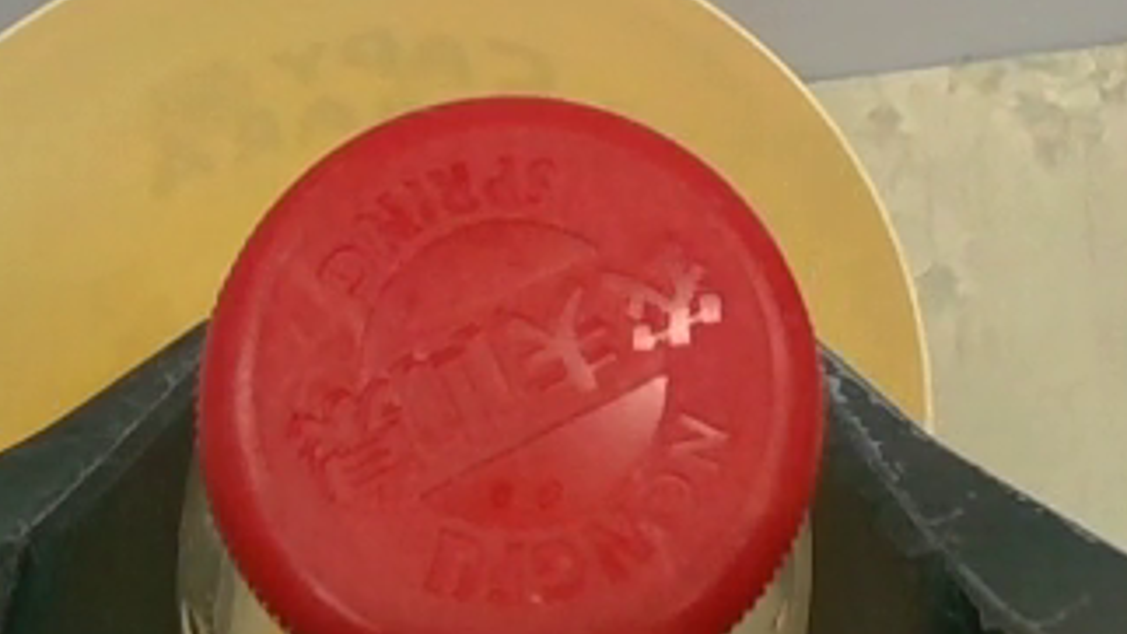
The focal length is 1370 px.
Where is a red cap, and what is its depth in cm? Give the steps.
Location: (512, 387)
Edge pixels: (201, 408), (820, 408)
Apparent size = 820 - 201 = 619 px
Actual size ≈ 4.5 cm
Depth = focal length * actual size / apparent size = 1370 * 4.5 / 619 = 10.0 cm
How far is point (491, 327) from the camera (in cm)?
10.0
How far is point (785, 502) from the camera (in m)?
0.096
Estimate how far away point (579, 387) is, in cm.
9.8
